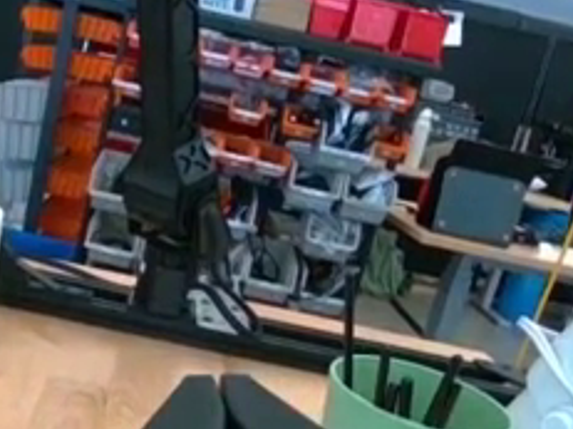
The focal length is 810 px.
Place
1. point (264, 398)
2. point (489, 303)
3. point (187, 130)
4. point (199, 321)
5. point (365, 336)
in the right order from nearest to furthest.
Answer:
1. point (264, 398)
2. point (187, 130)
3. point (199, 321)
4. point (365, 336)
5. point (489, 303)

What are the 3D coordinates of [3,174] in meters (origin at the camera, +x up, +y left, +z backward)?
(0.137, 0.946, -2.615)

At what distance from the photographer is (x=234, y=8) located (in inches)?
88.33

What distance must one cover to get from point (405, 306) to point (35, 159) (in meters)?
1.93

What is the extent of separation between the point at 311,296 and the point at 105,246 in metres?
0.60

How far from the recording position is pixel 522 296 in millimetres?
4067

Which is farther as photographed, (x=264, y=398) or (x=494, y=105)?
(x=494, y=105)

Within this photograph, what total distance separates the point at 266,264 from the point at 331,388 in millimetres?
2034

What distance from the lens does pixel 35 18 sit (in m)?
2.54

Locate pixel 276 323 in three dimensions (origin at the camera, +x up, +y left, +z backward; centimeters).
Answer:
(-10.7, 1.1, -79.2)

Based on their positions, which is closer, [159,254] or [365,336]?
[159,254]

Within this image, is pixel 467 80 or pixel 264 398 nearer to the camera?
pixel 264 398

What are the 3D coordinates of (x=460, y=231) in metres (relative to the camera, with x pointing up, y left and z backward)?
(-0.052, -0.457, -2.310)

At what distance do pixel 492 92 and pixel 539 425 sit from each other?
176.05 inches

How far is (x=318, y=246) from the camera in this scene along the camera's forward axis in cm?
230.2

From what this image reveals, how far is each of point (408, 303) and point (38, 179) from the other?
1.93 m

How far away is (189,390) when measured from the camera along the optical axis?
98 mm

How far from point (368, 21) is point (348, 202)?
486 millimetres

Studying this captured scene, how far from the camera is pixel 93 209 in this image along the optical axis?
229.3 centimetres

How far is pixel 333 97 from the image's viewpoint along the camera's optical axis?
2284mm

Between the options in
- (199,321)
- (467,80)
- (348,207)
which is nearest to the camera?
(199,321)

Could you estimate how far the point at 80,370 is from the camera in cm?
60.9

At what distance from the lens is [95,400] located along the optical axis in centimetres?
56.3
